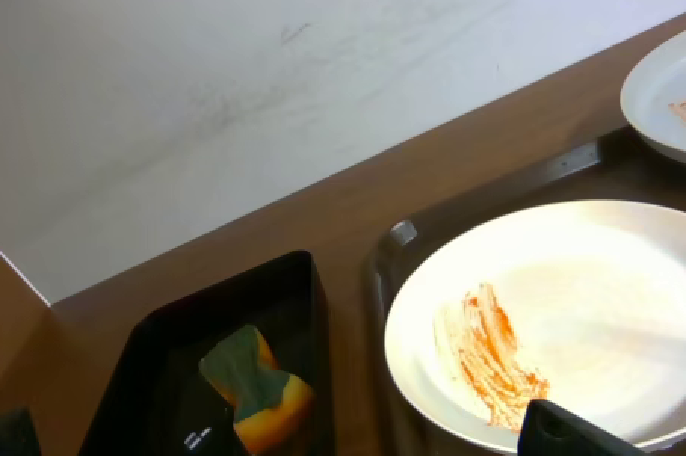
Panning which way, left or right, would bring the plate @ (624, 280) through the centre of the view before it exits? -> Right
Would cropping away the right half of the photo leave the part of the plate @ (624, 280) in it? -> No
